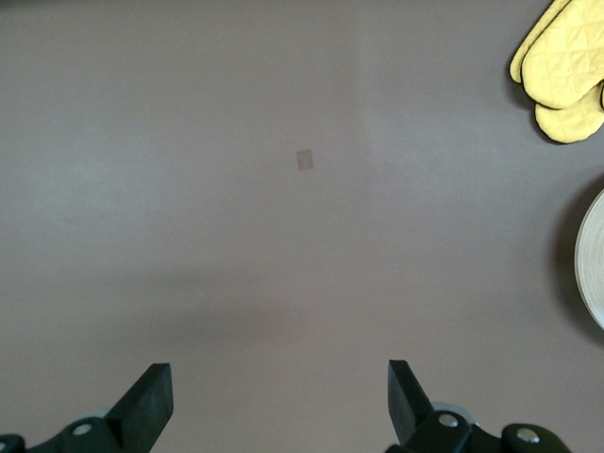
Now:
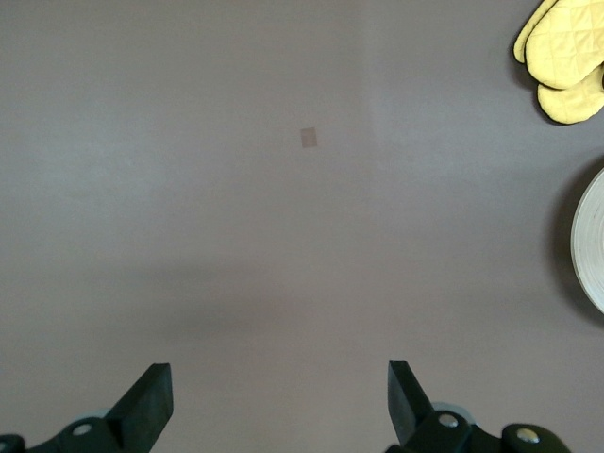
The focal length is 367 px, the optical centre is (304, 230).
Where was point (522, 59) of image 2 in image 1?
[518, 79]
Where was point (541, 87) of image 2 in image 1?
[538, 107]
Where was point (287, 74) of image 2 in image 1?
[282, 96]
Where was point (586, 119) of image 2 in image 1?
[585, 138]
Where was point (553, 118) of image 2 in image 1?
[552, 137]
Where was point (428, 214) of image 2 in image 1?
[428, 236]
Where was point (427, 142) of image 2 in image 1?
[425, 163]
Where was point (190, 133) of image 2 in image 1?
[184, 156]
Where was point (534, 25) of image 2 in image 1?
[530, 46]
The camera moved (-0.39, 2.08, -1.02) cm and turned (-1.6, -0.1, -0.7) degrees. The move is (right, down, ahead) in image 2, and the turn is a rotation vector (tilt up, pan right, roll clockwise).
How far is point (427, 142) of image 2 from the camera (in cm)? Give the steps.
In image 1: (425, 163)
Lens distortion: small
With the camera's turn undone = (425, 163) rotated by (1.6, 0.1, 0.7) degrees = (427, 154)
Parallax in y = 154 - 142 = 12 px
Pixels from centre = 154 - 230 = -76 px
Depth = (focal length * move down - pixels from centre * move ahead) / parallax = (367 * 2.08 - (-76) * (-1.02)) / 12 = (763.36 - 77.52) / 12 = 685.84 / 12 = 57.2 cm
